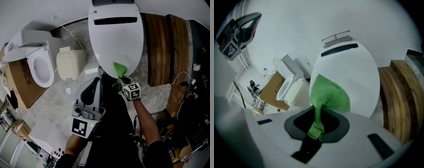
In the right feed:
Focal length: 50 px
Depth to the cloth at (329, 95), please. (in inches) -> Depth: 4.1 inches.
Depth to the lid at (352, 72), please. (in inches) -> Depth: 7.9 inches.
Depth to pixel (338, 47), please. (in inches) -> Depth: 12.2 inches.
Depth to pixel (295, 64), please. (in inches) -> Depth: 28.2 inches.
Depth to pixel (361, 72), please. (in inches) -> Depth: 6.9 inches.
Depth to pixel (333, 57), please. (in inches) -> Depth: 12.5 inches.
